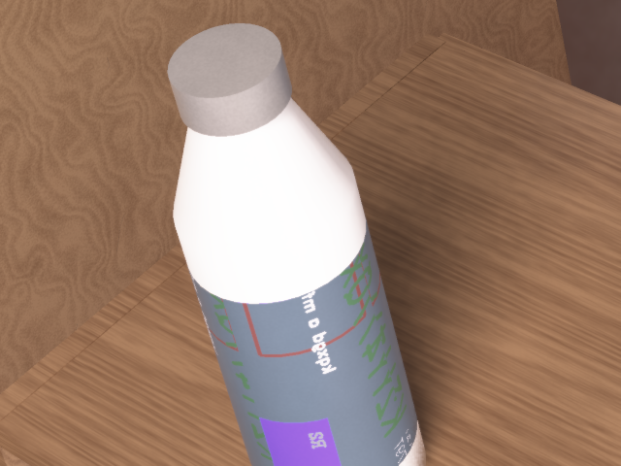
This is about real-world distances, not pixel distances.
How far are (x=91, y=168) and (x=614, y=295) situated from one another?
1.833 feet

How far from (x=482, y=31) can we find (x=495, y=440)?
0.747 m

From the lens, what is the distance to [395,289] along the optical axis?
856 millimetres

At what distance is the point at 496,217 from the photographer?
2.857ft

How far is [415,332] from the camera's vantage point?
840 millimetres

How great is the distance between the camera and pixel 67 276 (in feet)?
4.494

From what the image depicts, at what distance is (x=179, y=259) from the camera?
88.7 cm

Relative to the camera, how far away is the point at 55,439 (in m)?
0.837

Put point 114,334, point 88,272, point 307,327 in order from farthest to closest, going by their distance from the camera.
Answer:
1. point 88,272
2. point 114,334
3. point 307,327

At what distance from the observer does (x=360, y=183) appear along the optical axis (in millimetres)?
897

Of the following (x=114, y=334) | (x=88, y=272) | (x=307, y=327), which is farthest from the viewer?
(x=88, y=272)

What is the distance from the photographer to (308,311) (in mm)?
728

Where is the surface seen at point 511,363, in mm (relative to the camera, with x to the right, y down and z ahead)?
(60, 39, 821)

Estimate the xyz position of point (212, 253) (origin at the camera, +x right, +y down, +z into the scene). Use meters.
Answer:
(-0.026, 0.005, 0.719)

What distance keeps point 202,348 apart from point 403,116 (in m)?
0.118

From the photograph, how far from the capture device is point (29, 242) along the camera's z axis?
1342 mm

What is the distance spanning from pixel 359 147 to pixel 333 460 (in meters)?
0.173

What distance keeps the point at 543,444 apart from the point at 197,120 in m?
0.162

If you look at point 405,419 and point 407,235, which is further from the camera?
point 407,235

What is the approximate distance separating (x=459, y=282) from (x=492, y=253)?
0.016 meters

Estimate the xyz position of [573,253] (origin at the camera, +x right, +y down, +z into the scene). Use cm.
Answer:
(8.2, 0.6, 85.1)

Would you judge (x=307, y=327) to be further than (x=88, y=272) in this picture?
No

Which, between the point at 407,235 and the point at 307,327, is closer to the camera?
the point at 307,327
